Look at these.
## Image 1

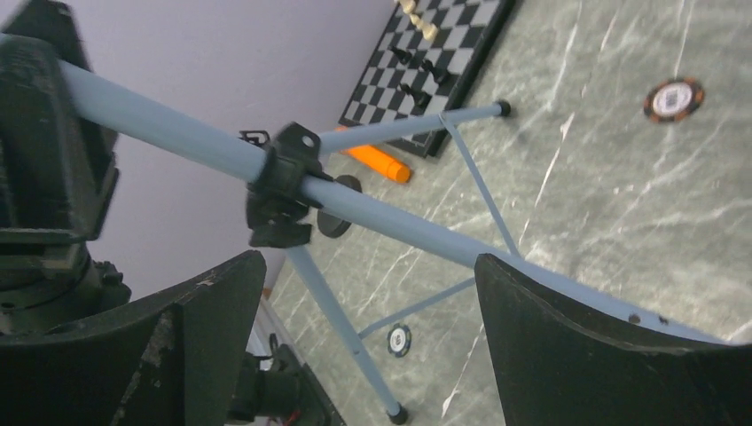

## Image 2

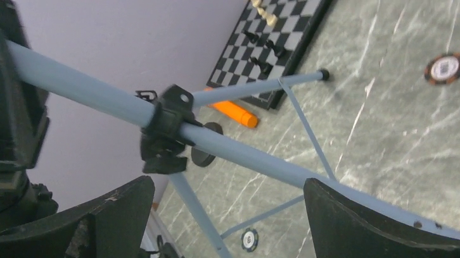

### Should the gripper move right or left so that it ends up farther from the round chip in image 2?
Left.

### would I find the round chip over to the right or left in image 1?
Right.

